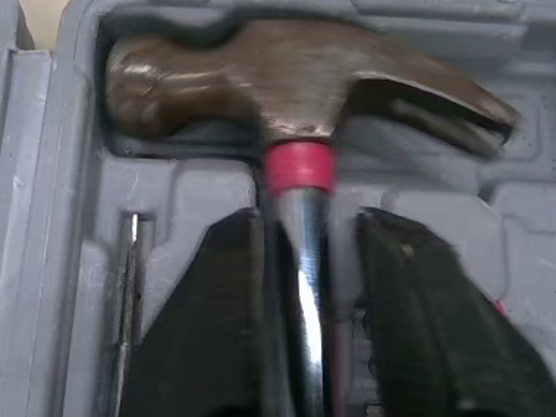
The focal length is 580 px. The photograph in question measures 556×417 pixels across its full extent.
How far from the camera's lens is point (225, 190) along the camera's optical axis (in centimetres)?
10.8

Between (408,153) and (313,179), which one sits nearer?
(313,179)

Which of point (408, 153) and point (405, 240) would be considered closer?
point (405, 240)

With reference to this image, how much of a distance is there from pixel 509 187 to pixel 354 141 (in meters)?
0.033

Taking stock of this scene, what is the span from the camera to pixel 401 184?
0.116 m

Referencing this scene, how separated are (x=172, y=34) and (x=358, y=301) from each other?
0.063 meters

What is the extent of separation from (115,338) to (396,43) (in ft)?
0.242

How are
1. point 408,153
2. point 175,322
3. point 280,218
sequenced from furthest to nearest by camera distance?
point 408,153, point 280,218, point 175,322

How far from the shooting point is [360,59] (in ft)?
0.336

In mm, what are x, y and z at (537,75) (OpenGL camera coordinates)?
(55, 28, -122)

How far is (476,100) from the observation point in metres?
0.098

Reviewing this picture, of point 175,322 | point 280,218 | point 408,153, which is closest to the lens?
point 175,322

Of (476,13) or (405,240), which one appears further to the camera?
(476,13)

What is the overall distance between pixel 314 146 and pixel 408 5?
0.122ft

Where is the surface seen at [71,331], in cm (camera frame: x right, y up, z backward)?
(-3.6, -2.1, -10.2)

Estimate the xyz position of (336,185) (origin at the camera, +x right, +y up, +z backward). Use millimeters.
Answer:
(11, 4, -109)

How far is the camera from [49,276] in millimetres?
101

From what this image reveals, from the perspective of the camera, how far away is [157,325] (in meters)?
0.071

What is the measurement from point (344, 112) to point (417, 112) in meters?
0.014

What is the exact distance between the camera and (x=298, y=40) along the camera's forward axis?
0.346ft

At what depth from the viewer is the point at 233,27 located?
0.369 ft

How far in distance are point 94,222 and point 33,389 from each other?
0.100ft

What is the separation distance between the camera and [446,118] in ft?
0.339
